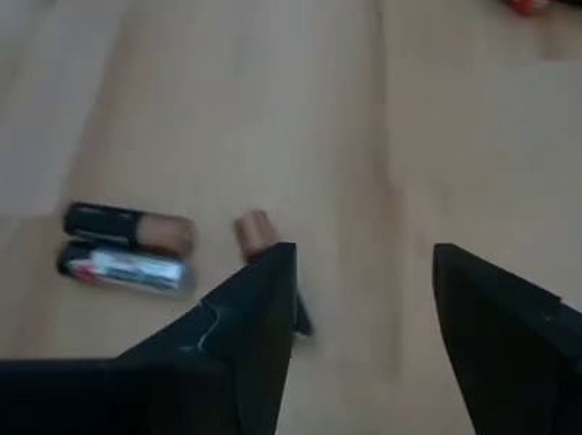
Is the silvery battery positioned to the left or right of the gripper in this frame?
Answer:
left
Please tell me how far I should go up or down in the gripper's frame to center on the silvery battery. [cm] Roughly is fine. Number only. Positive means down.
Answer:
3
